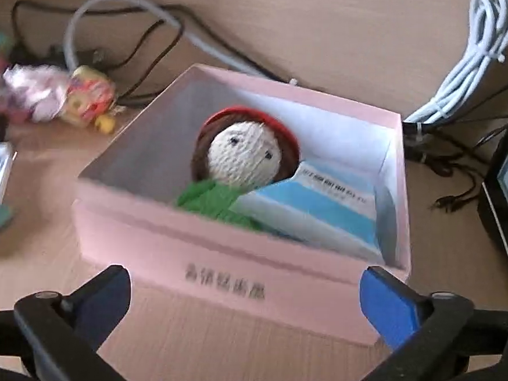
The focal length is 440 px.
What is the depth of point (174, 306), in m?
0.26
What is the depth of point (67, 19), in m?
0.46
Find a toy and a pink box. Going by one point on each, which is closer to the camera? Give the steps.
Toy: pixel (90, 95), depth ≈ 38.2 cm
Pink box: pixel (132, 224), depth ≈ 24.3 cm
Comparison: 24.3 < 38.2
Closer to the camera: pink box
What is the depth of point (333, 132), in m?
0.39
